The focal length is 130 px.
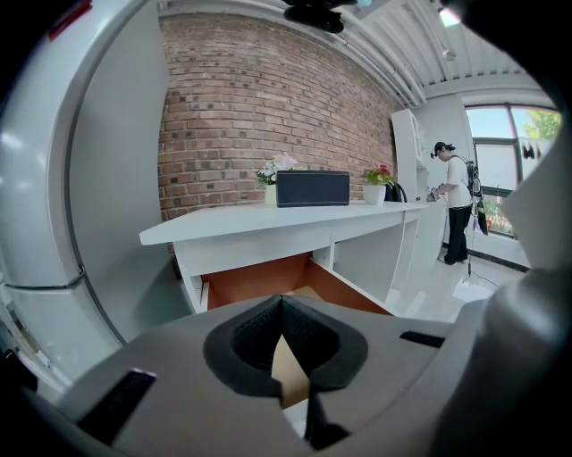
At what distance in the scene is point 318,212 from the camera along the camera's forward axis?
0.258 m

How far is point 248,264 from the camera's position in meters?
0.248

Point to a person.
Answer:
(458,210)

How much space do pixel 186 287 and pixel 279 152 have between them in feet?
2.888

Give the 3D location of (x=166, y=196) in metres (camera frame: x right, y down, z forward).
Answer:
(-0.665, -0.178, 0.587)

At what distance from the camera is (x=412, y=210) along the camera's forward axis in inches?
24.48

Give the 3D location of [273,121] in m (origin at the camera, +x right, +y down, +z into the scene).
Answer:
(-0.100, -0.709, 0.759)

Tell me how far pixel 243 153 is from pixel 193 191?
0.361 m

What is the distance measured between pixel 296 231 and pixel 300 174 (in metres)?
0.173

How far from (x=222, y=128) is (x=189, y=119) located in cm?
20.2

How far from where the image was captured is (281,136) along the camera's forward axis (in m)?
0.806

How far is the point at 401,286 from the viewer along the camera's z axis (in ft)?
3.021

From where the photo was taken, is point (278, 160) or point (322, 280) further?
point (278, 160)

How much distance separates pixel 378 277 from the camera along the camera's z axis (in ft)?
2.506

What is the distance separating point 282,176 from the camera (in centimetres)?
35.5

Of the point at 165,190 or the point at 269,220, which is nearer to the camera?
the point at 269,220

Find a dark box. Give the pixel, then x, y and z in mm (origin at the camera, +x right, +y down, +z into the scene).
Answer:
(313, 189), at (68, -113, 374)

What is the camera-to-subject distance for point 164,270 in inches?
20.51

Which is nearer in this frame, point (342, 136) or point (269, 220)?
point (269, 220)
